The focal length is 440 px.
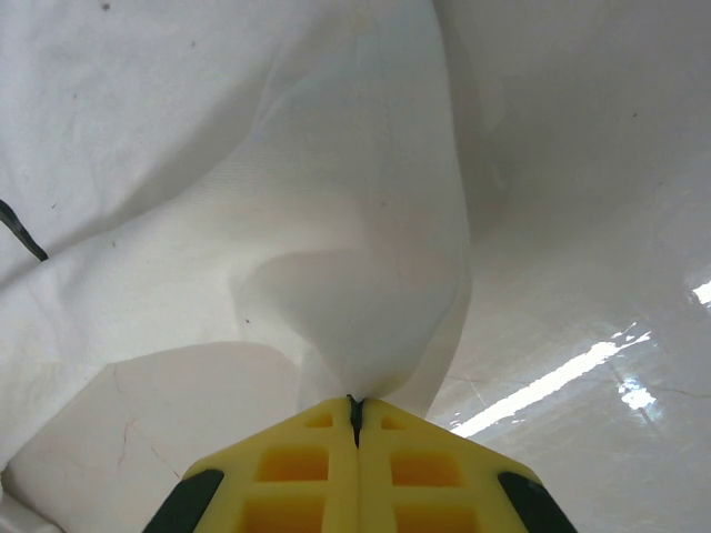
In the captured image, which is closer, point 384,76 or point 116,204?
point 384,76

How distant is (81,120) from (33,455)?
224 millimetres

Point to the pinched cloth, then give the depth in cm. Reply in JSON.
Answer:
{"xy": [367, 277], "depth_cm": 13.1}

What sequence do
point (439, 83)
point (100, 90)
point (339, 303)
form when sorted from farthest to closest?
point (100, 90), point (339, 303), point (439, 83)

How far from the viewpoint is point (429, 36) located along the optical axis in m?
0.11

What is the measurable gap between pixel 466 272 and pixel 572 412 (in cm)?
5.0

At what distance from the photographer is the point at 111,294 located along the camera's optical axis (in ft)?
0.58

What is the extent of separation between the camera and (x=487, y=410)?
133 mm

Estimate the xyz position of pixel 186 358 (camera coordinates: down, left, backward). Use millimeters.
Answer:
(38, 70, -182)

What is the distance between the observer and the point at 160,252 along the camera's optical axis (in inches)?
6.13

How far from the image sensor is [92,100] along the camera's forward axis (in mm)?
159

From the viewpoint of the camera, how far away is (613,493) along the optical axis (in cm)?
12.5

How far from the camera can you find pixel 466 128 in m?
0.11

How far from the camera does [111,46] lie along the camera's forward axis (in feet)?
0.48

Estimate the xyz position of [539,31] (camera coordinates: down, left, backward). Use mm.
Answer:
(-53, -42, -98)

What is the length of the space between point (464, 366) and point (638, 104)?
0.265ft

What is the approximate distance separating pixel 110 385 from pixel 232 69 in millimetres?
164

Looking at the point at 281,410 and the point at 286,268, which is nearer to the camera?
the point at 286,268
